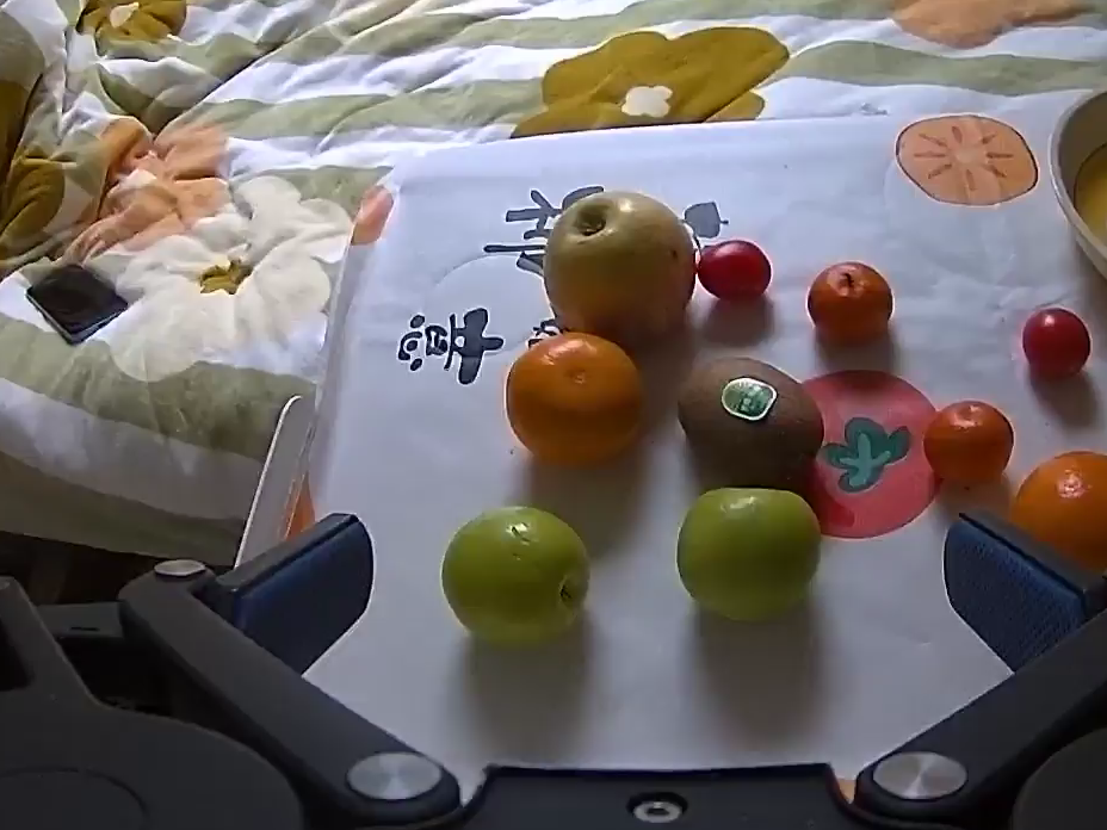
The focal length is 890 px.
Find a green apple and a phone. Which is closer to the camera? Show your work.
Green apple: at (748, 544), depth ≈ 30.8 cm
Phone: at (79, 302), depth ≈ 79.8 cm
Depths: 30.8 < 79.8
Closer to the camera: green apple
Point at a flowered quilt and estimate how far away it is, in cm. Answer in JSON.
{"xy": [179, 113], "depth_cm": 101.4}
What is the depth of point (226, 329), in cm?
73.1
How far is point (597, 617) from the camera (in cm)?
33.9
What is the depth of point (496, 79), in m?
0.95
